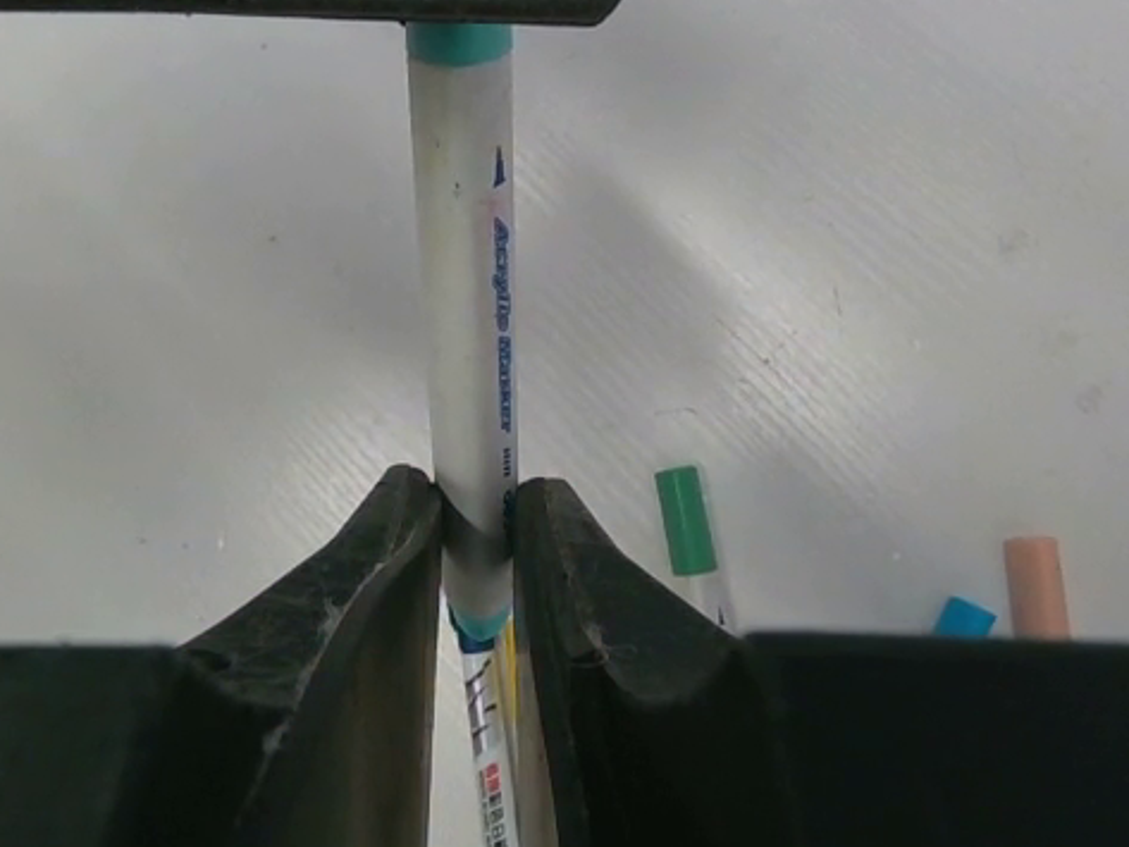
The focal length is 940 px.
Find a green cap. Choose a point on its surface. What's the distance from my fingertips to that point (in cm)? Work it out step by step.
Where the fingertips would meet: at (479, 496), depth ≈ 14.9 cm
Green cap: at (688, 535), depth ≈ 26.5 cm
Ahead = object depth − fingertip depth = 26.5 − 14.9 = 11.6 cm
Right of the fingertips ≈ 5.7 cm
Down from the fingertips ≈ 2.6 cm
Distance = √(ahead² + right² + down²) = √(11.6² + 5.7² + 2.6²) = 13.2 cm
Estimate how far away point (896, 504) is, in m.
0.258
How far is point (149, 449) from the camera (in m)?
0.322
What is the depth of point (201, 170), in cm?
32.7
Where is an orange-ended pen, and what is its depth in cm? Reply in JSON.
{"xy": [1034, 571], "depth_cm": 24.3}
